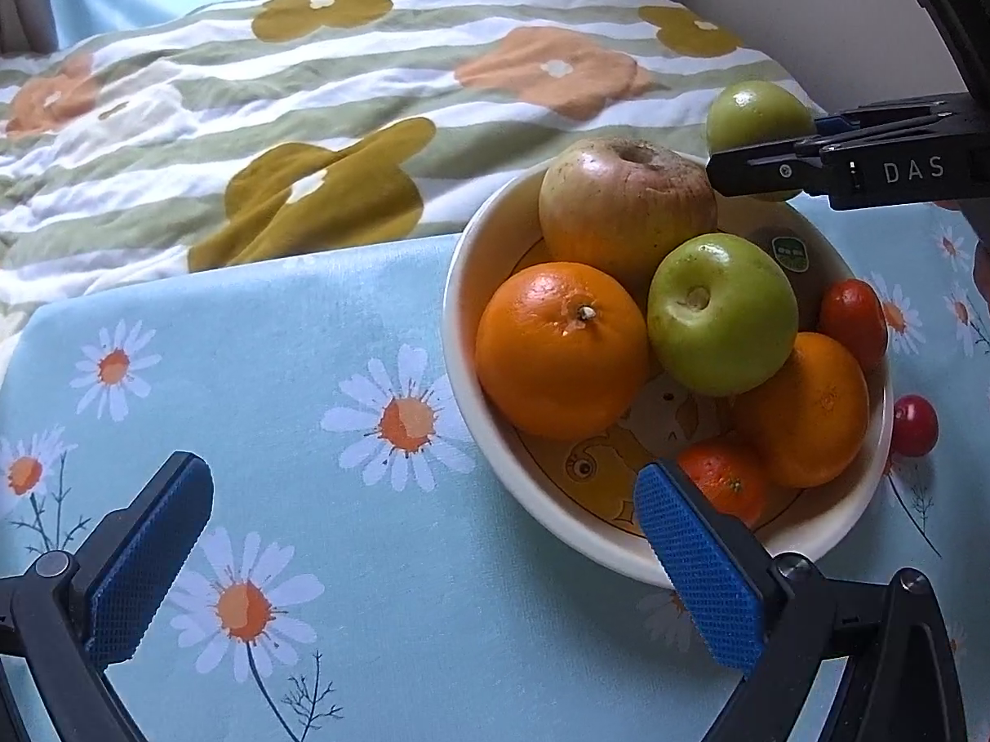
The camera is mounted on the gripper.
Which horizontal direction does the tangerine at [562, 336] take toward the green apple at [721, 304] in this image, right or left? Right.
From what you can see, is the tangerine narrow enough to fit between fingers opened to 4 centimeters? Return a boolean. False
